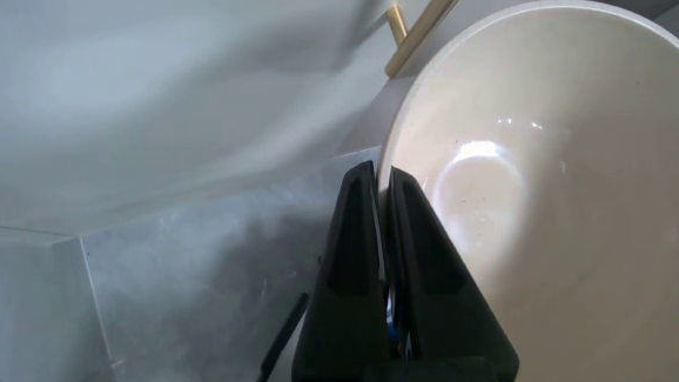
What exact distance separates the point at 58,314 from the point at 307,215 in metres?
0.42

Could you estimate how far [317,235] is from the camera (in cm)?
77.7

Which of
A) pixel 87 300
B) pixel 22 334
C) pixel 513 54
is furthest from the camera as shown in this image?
pixel 87 300

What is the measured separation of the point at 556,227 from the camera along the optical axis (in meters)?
0.21

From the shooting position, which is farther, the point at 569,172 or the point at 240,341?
the point at 240,341

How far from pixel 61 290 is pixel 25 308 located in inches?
3.47

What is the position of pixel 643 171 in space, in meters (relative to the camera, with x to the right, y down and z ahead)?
(0.158, -0.010, 0.192)

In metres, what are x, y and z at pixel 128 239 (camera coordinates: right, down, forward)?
(-0.372, 0.086, 0.686)

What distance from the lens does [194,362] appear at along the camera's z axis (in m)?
0.69

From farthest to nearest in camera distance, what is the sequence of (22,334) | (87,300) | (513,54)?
1. (87,300)
2. (22,334)
3. (513,54)

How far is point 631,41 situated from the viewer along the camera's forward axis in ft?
0.53

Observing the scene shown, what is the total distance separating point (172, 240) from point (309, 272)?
262mm

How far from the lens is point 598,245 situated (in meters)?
0.20

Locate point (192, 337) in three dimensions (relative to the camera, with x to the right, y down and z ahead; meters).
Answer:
(-0.265, 0.266, 0.693)

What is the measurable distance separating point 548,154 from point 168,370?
714 millimetres

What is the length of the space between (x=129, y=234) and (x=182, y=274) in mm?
116

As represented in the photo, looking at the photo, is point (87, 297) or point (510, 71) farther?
point (87, 297)

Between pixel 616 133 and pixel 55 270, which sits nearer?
pixel 616 133

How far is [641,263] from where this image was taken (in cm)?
18.8

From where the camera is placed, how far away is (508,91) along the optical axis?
190mm

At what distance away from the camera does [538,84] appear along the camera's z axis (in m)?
0.19

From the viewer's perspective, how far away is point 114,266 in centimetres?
67.5

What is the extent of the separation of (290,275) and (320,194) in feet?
0.56
